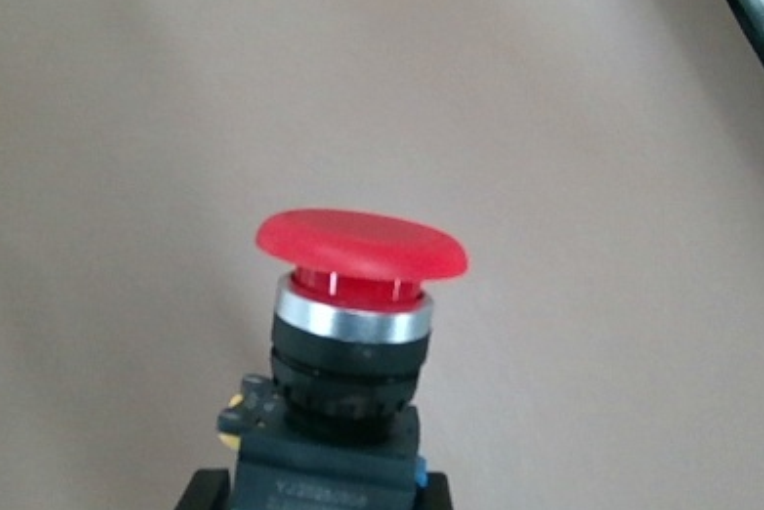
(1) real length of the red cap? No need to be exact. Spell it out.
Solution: four centimetres
